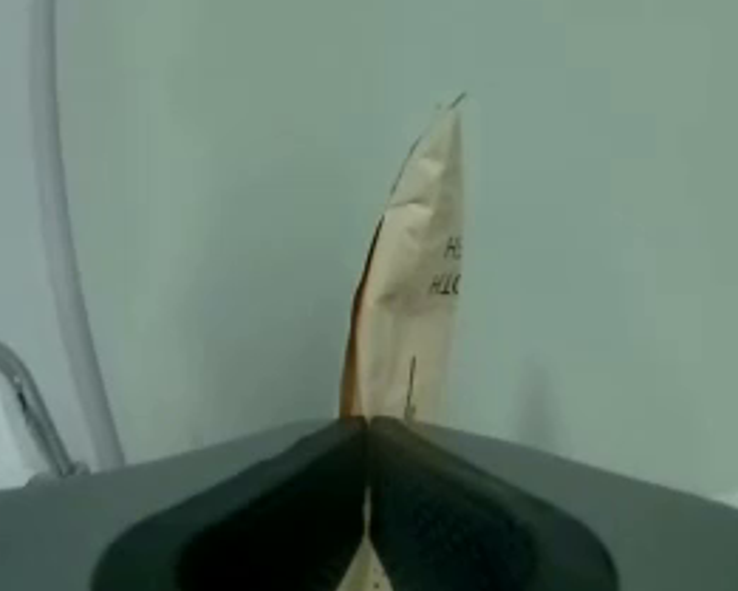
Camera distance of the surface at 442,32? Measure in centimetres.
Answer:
32.8 cm.
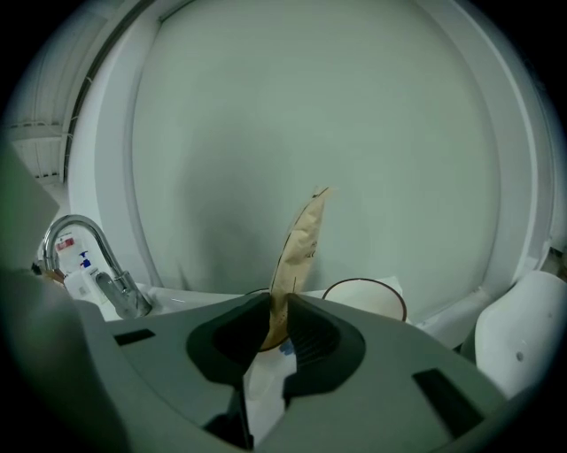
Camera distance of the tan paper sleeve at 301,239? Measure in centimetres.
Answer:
10.5 cm.
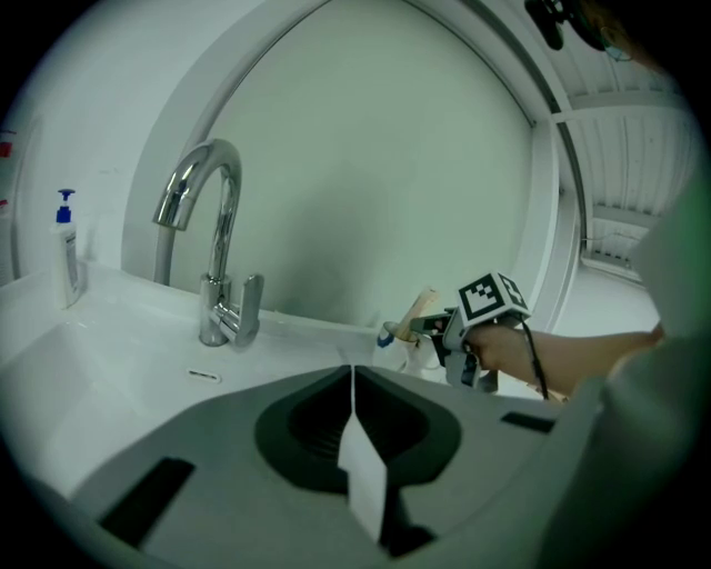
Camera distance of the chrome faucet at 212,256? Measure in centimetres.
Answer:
17.5 cm.
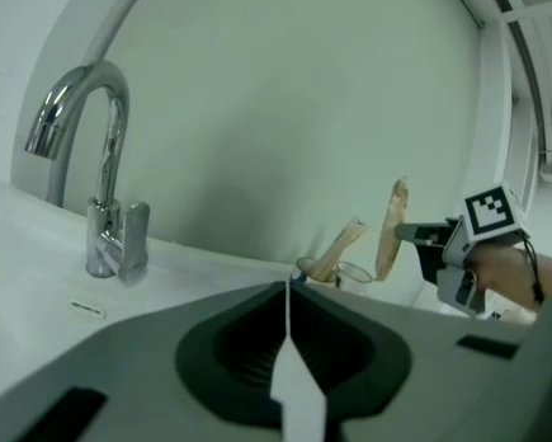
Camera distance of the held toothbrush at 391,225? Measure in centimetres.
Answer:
30.6 cm.
